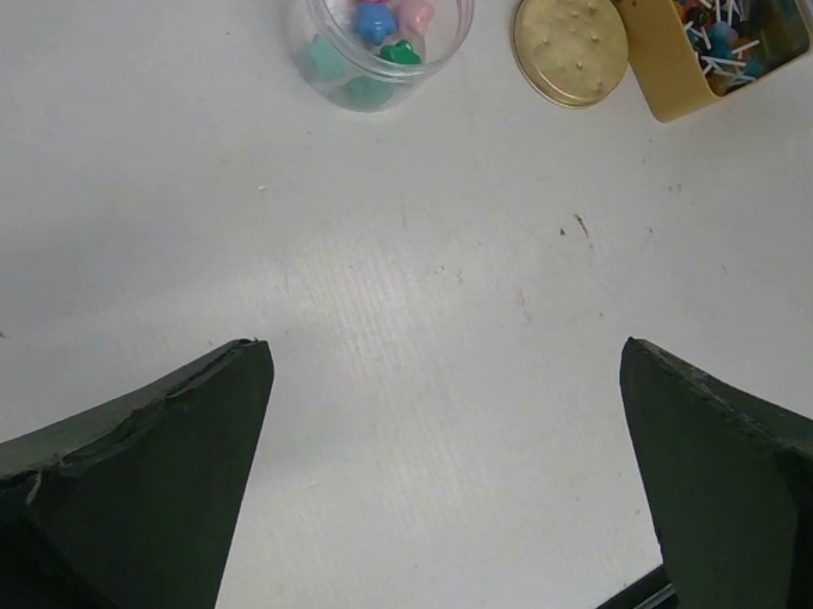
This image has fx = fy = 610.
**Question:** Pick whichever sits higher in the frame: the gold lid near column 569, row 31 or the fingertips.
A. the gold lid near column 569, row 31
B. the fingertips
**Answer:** A.

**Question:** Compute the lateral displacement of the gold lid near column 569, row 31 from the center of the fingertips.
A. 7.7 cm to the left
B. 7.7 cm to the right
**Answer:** B.

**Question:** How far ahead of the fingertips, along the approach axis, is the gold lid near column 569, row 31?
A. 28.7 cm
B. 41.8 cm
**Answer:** A.

